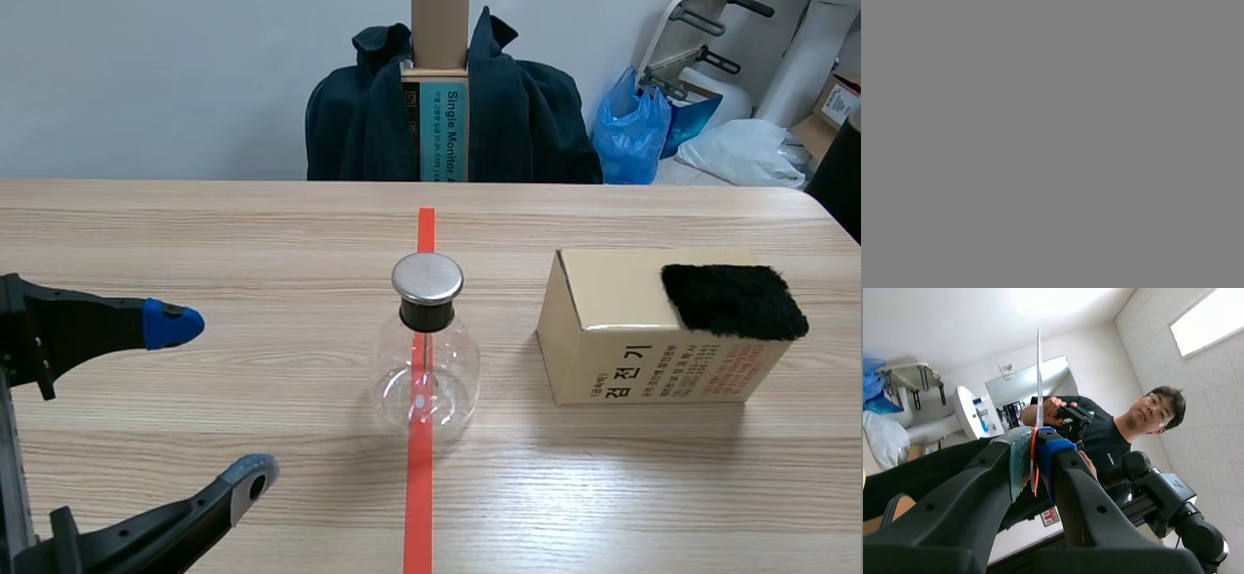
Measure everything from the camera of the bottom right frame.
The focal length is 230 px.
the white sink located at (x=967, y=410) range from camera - 2.06 meters
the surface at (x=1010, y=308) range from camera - 1.64 meters
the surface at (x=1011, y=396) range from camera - 2.88 meters
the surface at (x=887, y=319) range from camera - 1.29 meters
